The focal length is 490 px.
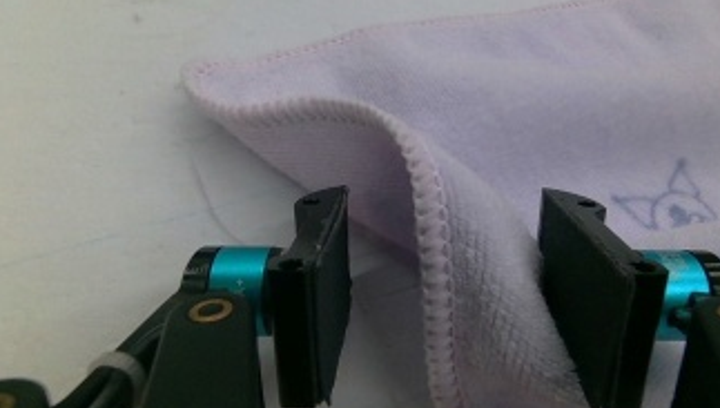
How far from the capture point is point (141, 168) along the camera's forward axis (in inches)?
4.81

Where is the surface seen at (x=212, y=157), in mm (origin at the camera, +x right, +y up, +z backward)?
(-37, 12, -126)

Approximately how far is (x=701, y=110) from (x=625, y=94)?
2.6 centimetres

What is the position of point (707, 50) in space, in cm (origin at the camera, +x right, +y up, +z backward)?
(12.9, 5.7, -16.8)

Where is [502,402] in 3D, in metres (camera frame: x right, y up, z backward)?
(0.024, -0.034, -0.081)

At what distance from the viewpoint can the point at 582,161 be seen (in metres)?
0.126

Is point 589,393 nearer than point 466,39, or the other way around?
point 589,393

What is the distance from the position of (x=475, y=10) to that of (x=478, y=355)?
13.1 cm

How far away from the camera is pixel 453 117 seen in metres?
0.124

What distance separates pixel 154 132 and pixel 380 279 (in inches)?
2.74

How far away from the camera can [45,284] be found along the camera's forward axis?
105 millimetres

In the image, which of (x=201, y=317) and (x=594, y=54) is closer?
(x=201, y=317)

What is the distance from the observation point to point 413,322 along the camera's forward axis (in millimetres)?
106

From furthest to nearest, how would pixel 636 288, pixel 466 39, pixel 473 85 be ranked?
pixel 466 39 → pixel 473 85 → pixel 636 288

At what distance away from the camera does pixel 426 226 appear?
8.1 cm

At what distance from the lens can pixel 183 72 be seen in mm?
137

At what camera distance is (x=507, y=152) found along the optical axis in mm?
122

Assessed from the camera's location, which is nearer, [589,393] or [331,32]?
[589,393]

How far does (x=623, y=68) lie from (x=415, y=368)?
124 mm

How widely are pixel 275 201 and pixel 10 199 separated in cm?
6.0

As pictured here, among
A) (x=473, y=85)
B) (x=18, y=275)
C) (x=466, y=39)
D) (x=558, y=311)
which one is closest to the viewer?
(x=558, y=311)

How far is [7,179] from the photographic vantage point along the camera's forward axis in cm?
11.8

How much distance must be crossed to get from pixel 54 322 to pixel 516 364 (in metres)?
0.090
